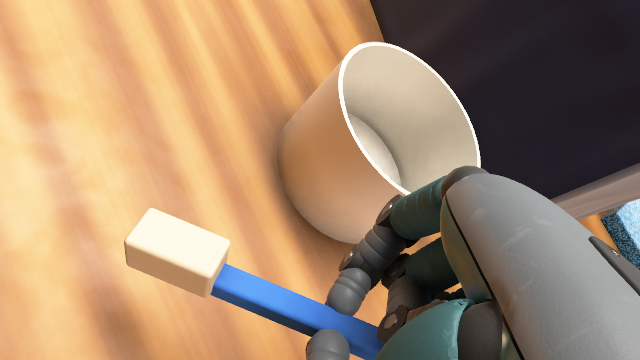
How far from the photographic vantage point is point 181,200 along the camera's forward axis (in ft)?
0.833

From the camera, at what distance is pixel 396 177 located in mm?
348

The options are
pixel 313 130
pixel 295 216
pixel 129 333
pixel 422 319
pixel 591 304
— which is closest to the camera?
pixel 591 304

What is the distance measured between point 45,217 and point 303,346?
5.84 inches

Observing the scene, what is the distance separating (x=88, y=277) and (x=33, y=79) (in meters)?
0.108

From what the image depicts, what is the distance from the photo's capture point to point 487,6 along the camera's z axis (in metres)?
0.341

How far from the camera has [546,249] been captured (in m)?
0.094

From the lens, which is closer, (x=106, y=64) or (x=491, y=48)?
(x=106, y=64)

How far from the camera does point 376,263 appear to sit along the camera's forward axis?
18.0 centimetres

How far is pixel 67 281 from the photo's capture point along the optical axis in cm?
20.7

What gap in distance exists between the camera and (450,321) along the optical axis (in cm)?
9.5

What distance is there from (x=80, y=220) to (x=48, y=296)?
0.038 metres

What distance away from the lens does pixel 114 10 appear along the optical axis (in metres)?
0.281

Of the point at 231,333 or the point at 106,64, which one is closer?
the point at 231,333

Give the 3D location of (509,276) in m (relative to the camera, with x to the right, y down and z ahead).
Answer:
(0.039, 0.020, 0.093)

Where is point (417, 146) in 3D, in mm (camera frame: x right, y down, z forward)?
(72, -25, 338)

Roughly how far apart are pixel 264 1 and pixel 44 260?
0.251 m

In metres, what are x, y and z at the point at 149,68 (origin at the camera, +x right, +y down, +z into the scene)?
(-0.104, -0.068, 0.278)

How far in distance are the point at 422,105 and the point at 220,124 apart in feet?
0.465

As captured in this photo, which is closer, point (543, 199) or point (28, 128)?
point (543, 199)

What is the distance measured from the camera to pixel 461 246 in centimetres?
11.2

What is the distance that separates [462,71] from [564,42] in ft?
0.256

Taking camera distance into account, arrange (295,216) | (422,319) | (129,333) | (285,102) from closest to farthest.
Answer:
1. (422,319)
2. (129,333)
3. (295,216)
4. (285,102)
